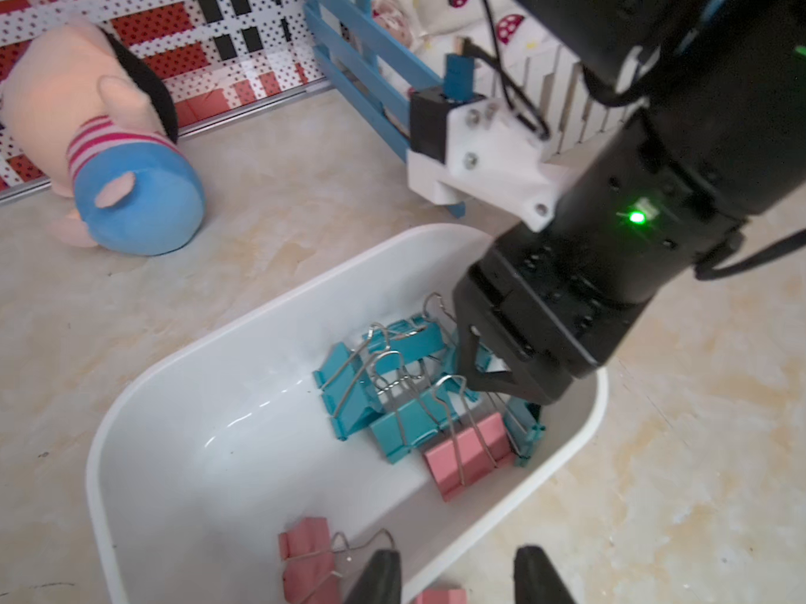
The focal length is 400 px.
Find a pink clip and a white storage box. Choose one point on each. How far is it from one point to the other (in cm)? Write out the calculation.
Pink clip: pixel (307, 575), depth ≈ 20.8 cm
White storage box: pixel (217, 452), depth ≈ 24.7 cm
Difference across the image ≈ 8.7 cm
Depth difference = 24.7 - 20.8 = 3.9 cm
Straight-line distance = √(difference across the image² + depth difference²) = √(8.7² + 3.9²) = 9.5 cm
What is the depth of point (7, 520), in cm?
22.9
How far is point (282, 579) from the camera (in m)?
0.215
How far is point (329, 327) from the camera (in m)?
0.265
